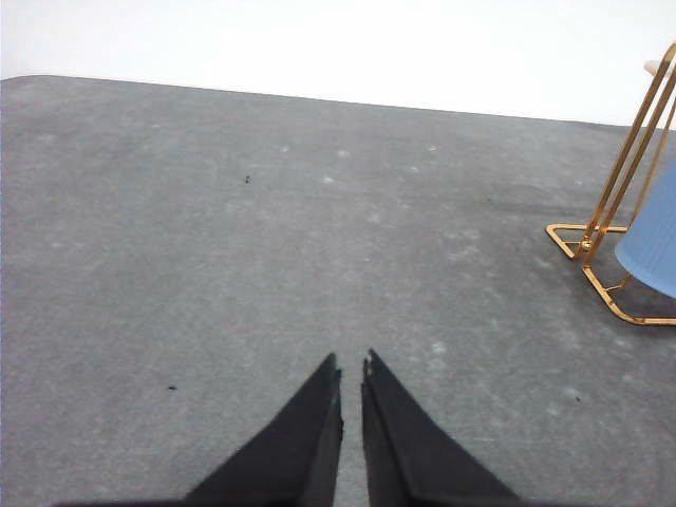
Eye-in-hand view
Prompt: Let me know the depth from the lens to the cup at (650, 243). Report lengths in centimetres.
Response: About 29.9 cm from the camera.

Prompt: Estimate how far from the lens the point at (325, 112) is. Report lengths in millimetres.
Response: The depth is 657 mm.

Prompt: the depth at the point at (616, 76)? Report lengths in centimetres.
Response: I'd estimate 69.6 cm.

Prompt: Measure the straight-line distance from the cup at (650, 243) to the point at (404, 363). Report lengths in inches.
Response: The distance is about 6.7 in.

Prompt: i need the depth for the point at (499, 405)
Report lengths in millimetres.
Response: Estimated at 263 mm.

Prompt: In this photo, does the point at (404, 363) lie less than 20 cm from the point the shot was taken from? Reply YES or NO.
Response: NO

